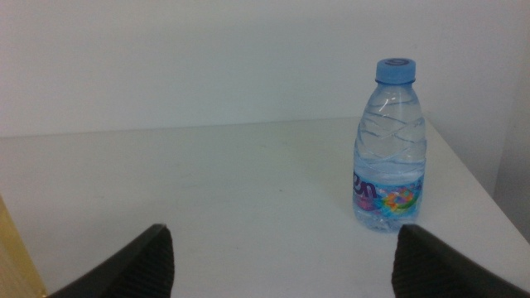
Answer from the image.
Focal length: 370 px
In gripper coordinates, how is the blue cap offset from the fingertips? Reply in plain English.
The fingertips will meet the blue cap after a gripper-frame move of 102 mm right, 25 mm up and 216 mm forward.

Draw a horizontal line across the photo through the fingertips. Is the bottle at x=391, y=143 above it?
Yes.

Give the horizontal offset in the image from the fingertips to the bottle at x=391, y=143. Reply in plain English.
The left/right gap between the gripper fingers and the bottle at x=391, y=143 measures 106 mm right.

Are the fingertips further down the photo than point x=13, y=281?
No.

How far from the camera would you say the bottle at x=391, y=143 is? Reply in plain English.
The picture puts the bottle at x=391, y=143 at a depth of 336 mm.

